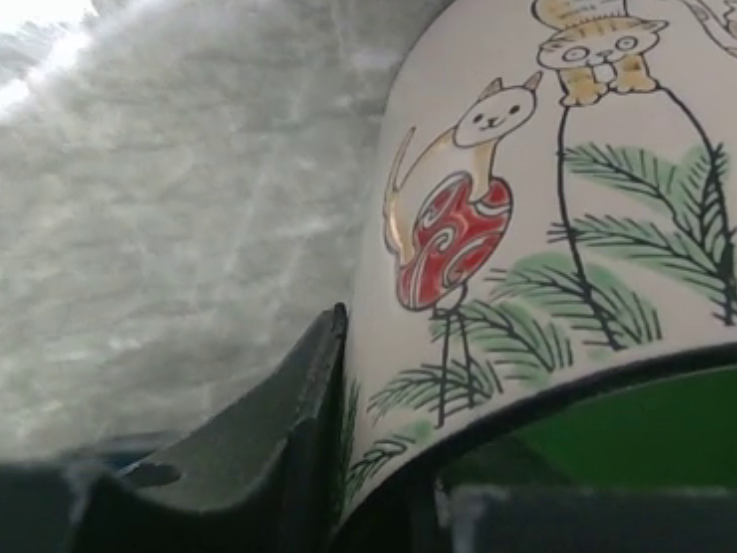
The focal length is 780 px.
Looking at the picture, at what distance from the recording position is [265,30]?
15.9 centimetres

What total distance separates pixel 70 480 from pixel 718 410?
4.77 inches

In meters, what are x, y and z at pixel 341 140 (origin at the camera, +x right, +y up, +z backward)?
(-0.006, 0.031, -0.178)

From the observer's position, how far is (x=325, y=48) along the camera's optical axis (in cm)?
16.4

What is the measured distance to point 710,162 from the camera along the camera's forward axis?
8.2cm

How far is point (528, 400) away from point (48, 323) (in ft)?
0.515

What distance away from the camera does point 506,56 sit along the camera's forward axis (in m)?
0.119

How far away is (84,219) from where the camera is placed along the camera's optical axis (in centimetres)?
18.1

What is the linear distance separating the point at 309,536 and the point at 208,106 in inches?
4.14

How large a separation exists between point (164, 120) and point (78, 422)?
0.320ft

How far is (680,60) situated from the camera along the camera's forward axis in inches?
3.94

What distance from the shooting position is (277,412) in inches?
3.84

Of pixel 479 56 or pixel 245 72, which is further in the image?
pixel 245 72

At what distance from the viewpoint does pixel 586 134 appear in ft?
0.304

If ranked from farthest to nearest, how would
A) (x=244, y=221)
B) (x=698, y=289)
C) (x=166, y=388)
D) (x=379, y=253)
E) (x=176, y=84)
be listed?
(x=166, y=388), (x=244, y=221), (x=176, y=84), (x=379, y=253), (x=698, y=289)

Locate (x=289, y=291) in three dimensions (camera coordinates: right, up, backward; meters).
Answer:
(-0.020, -0.004, -0.204)

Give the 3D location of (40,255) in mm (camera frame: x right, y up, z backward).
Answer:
(-76, 5, -185)

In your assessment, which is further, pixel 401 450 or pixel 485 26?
pixel 485 26

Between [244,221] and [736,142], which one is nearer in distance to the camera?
[736,142]

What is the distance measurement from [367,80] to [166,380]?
3.98 inches

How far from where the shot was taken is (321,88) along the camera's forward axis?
169 millimetres

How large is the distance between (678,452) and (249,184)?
108mm

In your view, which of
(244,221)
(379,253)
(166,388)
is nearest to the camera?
(379,253)
